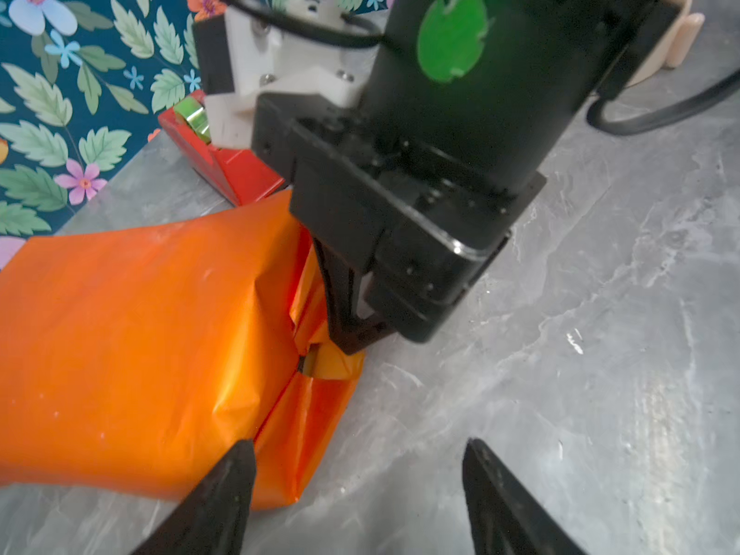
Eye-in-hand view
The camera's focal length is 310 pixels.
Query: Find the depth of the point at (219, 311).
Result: approx. 13.1 cm
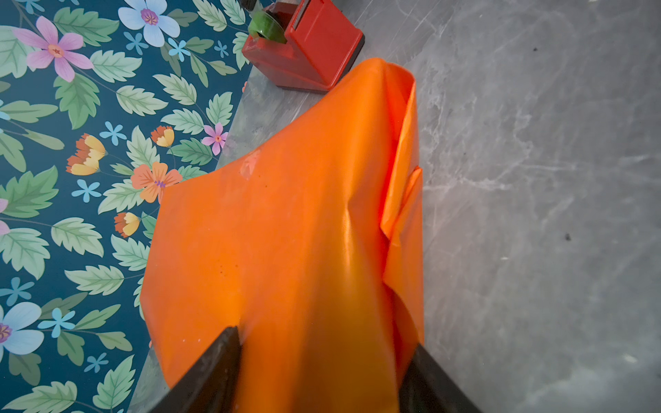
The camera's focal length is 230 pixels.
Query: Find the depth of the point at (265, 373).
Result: approx. 7.7 cm
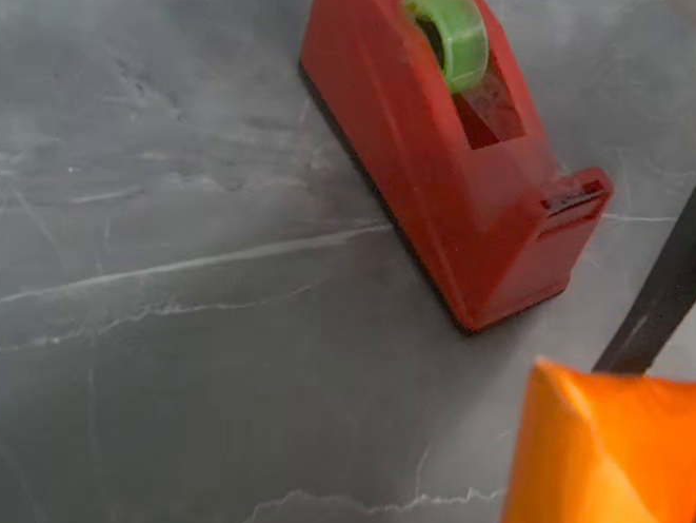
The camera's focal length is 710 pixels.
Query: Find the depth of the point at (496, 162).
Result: approx. 27.0 cm
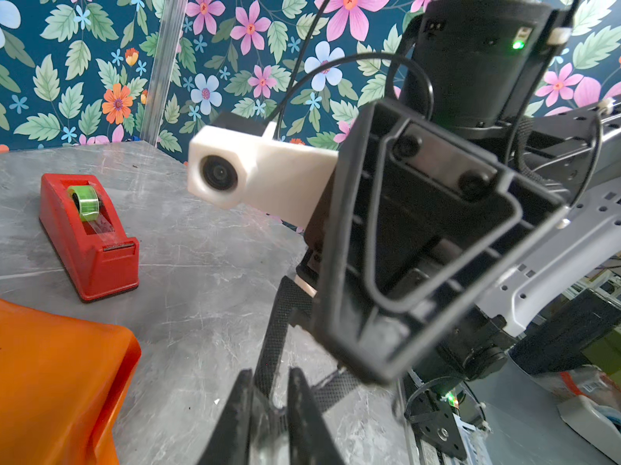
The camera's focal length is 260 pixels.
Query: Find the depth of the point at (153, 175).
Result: approx. 52.9 cm
